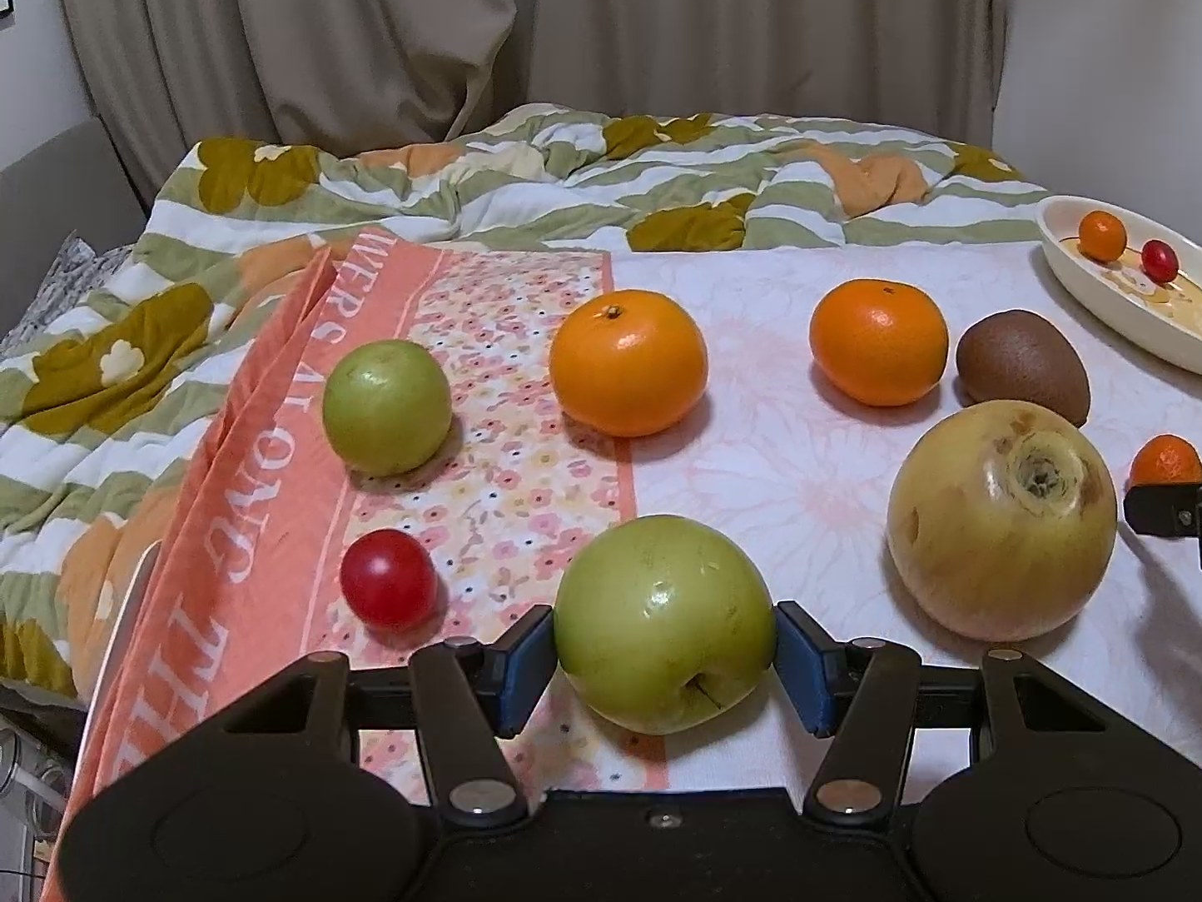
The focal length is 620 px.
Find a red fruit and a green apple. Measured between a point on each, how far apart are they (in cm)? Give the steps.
Red fruit: at (390, 585), depth ≈ 16.9 cm
Green apple: at (663, 611), depth ≈ 12.6 cm
Difference in the image plane ≈ 8.1 cm
Depth difference = 16.9 - 12.6 = 4.3 cm
Straight-line distance = sqrt(difference in the image plane^2 + depth difference^2) = sqrt(8.1^2 + 4.3^2) = 9.2 cm
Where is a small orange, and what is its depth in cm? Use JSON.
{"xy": [876, 333], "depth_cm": 22.1}
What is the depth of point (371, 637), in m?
0.179
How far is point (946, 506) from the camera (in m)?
0.151
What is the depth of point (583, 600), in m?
0.133
